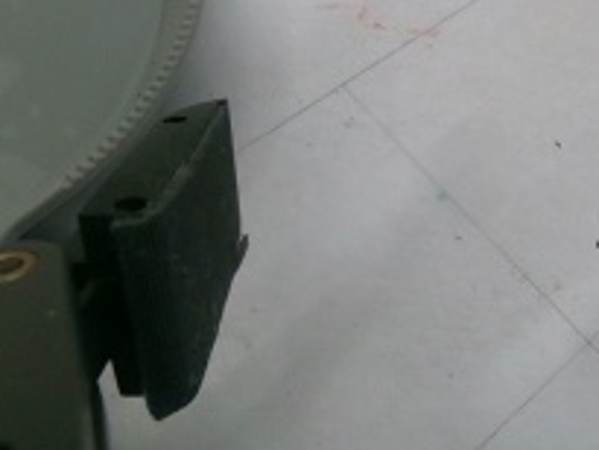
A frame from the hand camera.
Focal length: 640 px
Euclidean the surface at (13, 71)–the surface at (1, 7) = 0.9 in
the surface at (13, 71) distance from lens = 7.1 in
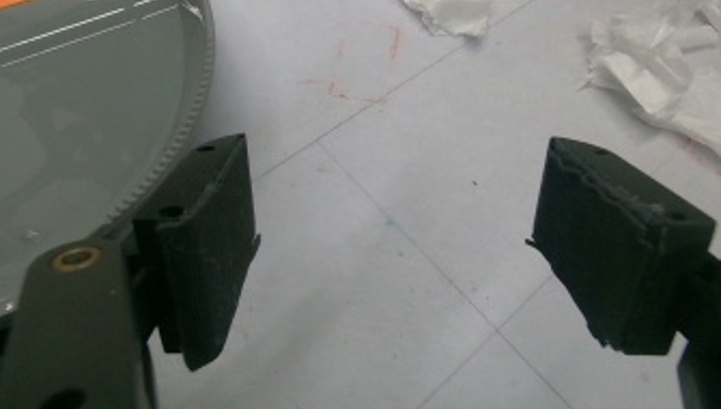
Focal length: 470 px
Euclidean the surface at (558, 244)–the surface at (707, 362) = 1.4 in
the surface at (123, 196) distance from lens = 6.3 in
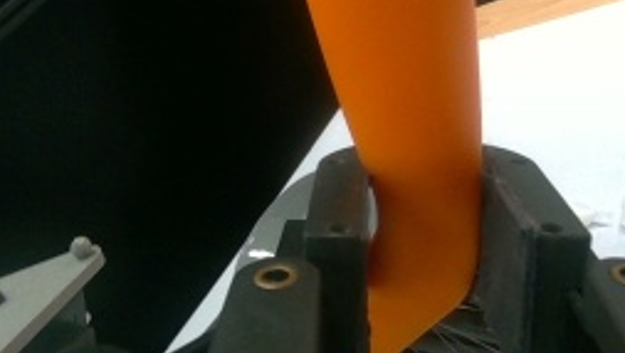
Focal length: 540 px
Euclidean the surface at (361, 255)–the surface at (532, 33) = 16.0 in
the surface at (137, 18) distance from lens = 32.7 in
